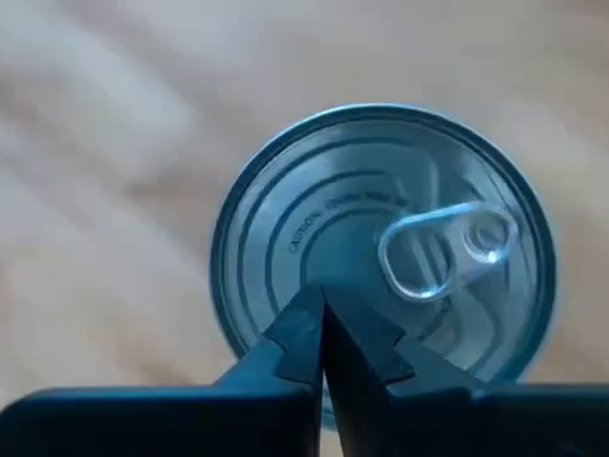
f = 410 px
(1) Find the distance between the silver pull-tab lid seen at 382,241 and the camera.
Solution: About 12.9 cm
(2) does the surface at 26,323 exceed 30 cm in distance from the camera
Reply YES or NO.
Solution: NO
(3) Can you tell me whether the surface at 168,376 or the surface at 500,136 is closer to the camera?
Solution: The surface at 500,136
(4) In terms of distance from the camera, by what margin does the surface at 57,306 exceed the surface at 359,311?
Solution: About 7.2 cm
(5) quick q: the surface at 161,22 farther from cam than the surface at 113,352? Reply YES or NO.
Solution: NO
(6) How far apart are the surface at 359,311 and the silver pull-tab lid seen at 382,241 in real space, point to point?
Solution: About 4.6 cm
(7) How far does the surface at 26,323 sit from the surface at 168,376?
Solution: About 6.4 cm
